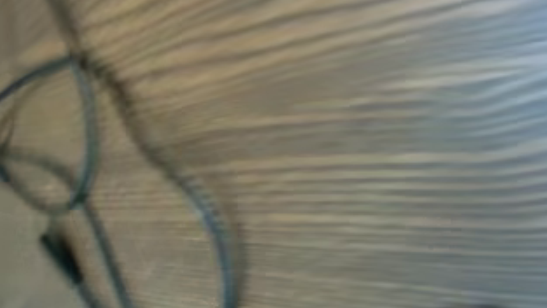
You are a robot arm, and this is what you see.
Taking depth into account, what's the distance between the spot at pixel (96,249) and the spot at pixel (226,67) (inches)? No need to be exact. Tell me briefly.
Answer:
roughly 6 inches
Estimate the distance between the camera and the spot at pixel (430,151). Use inches. No need to be exact. Tell me briefly.
Answer:
Depth: 7 inches.
Is the spot at pixel (292,228) more than 4 inches from where the picture was taken?
Answer:
Yes
Give me the depth of the spot at pixel (474,4). Use inches. No need to be exact. Tell me briefly.
Answer:
That's 7 inches.
